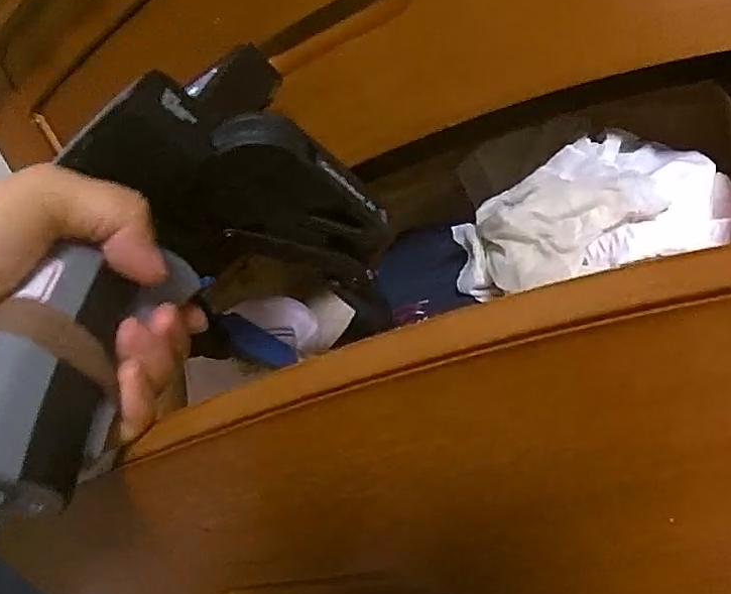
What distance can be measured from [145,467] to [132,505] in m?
0.03

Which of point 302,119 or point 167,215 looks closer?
point 167,215

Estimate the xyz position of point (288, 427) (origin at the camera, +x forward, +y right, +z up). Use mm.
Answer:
(145, -19, -30)

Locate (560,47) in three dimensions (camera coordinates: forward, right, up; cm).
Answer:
(25.8, 7.7, 11.8)

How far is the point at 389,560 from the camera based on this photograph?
0.16 metres

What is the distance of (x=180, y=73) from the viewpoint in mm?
320

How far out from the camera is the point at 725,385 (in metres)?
0.10

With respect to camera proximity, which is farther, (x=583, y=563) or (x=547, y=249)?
(x=547, y=249)

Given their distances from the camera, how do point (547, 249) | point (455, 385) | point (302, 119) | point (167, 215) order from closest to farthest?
point (455, 385) → point (167, 215) → point (547, 249) → point (302, 119)

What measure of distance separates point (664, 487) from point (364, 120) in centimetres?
23.9

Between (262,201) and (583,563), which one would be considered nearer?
(583,563)

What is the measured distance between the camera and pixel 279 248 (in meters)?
0.24

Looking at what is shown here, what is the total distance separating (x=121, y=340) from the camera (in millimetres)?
172

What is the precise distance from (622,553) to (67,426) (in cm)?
14.5

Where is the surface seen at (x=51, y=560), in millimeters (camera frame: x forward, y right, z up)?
(241, -151, -102)

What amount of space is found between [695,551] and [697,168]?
7.99 inches

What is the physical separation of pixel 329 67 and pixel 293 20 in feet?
0.10

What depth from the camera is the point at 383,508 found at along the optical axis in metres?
0.15

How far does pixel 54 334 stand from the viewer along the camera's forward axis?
149 millimetres

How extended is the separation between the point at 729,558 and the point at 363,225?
6.72 inches

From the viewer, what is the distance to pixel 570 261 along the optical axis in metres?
0.26

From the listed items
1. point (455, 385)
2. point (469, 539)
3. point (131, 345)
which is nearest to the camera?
point (455, 385)

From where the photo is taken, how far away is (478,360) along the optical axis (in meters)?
0.12
